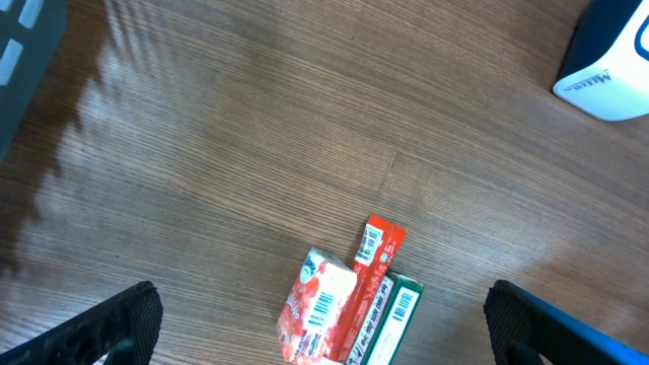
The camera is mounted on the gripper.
Compute the depth of the point at x=286, y=52 in camera coordinates. Tell me briefly.
The point at x=286, y=52 sits about 270 millimeters away.
the point at x=398, y=146 vs the point at x=524, y=331, which is further away
Tell me briefly.
The point at x=398, y=146 is the farther one.
Let me know the depth of the point at x=487, y=149. Tell me briefly.
Approximately 311 millimeters.
